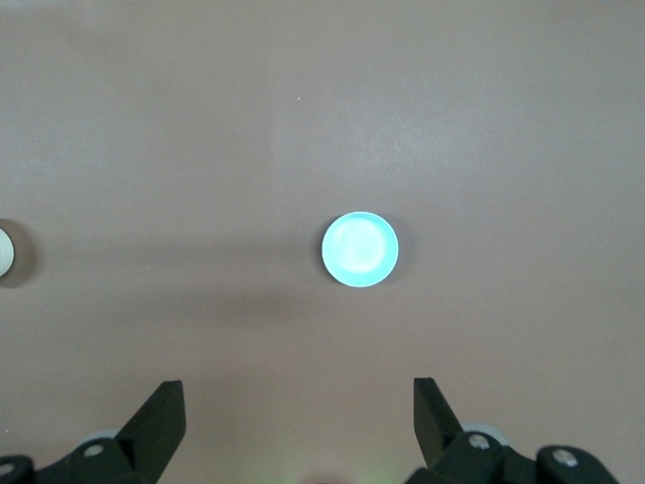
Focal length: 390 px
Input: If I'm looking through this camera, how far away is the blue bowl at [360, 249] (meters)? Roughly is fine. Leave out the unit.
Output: 0.64
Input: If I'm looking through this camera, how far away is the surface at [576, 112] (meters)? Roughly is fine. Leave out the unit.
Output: 0.61
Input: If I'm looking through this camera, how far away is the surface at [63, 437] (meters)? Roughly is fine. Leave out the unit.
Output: 0.70
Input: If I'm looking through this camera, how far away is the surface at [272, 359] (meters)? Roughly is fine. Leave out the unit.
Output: 0.68
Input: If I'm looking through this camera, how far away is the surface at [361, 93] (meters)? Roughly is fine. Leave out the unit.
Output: 0.61
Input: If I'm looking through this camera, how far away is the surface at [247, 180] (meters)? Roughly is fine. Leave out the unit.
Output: 0.64
